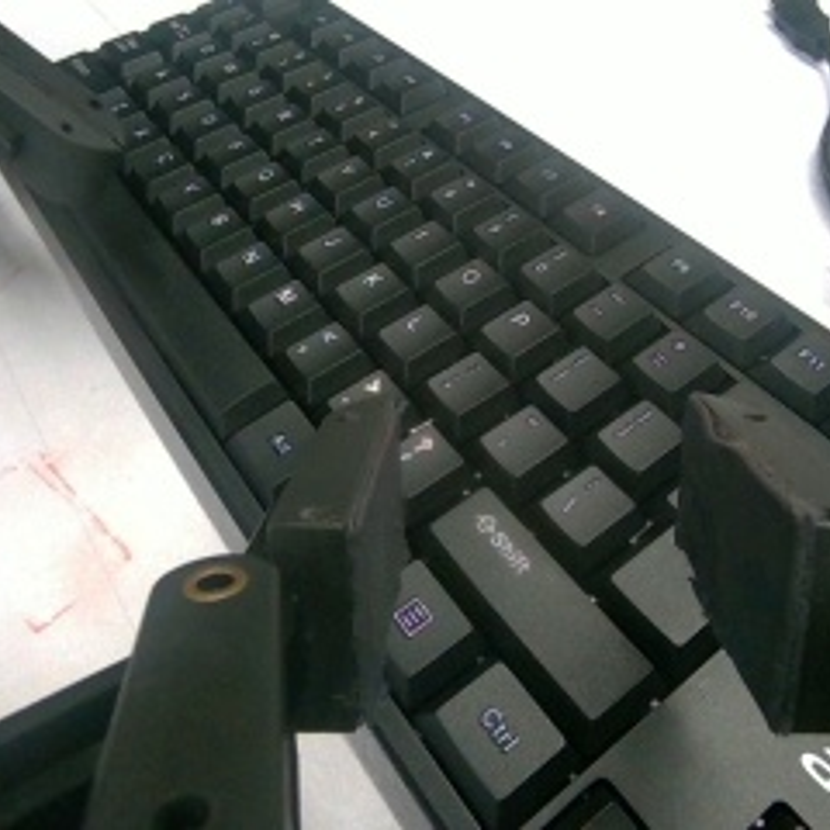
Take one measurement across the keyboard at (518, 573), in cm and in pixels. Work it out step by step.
Real span: about 13.3 cm
Endpoints: (381, 778), (726, 265)
Apparent span = sqrt((726 - 381)^2 + (778 - 265)^2) = 618 px
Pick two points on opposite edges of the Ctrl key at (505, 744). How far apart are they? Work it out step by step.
Real span: about 1.7 cm
Endpoints: (456, 781), (541, 717)
Apparent span = sqrt((541 - 456)^2 + (781 - 717)^2) = 106 px
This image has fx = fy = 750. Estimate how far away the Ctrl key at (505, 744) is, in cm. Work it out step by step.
Distance from the camera = focal length * real span / apparent span = 750 * 1.7 / 106 = 12.0 cm
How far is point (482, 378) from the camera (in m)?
0.161
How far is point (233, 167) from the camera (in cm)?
21.4
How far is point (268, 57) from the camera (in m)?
0.252
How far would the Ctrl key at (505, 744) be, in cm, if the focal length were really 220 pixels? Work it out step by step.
Distance from the camera = focal length * real span / apparent span = 220 * 1.7 / 106 = 3.5 cm
